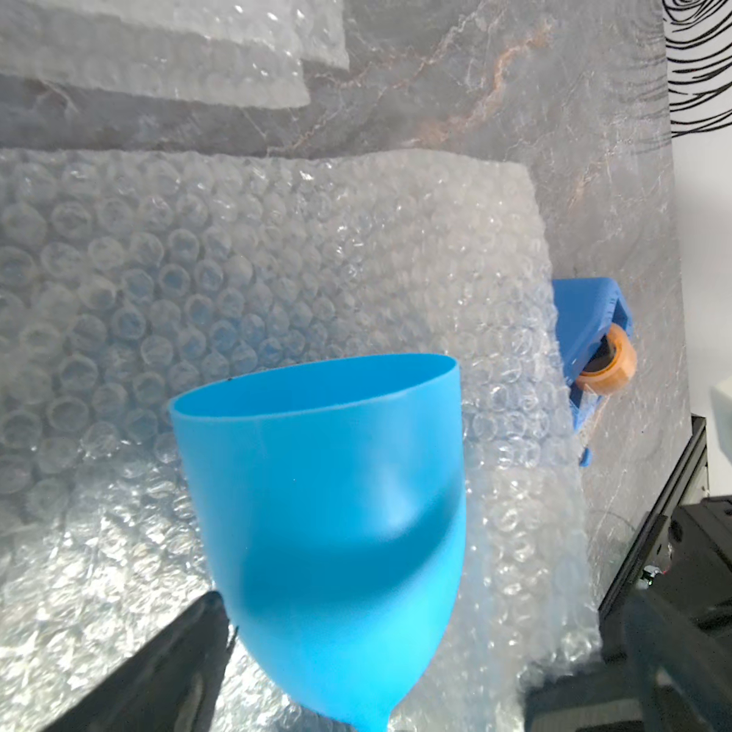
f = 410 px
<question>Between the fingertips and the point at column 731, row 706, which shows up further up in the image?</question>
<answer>The fingertips are further up in the image.</answer>
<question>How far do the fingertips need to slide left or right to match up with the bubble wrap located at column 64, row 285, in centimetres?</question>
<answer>From here, 10.0 centimetres left.</answer>
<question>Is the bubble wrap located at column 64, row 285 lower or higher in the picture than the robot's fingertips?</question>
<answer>The bubble wrap located at column 64, row 285 is higher in the picture.</answer>
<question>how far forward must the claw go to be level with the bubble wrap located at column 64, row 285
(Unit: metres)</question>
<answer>Estimated 0.049 metres.</answer>
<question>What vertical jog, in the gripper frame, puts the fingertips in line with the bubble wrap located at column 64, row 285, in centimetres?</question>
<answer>Go 5.6 centimetres up.</answer>
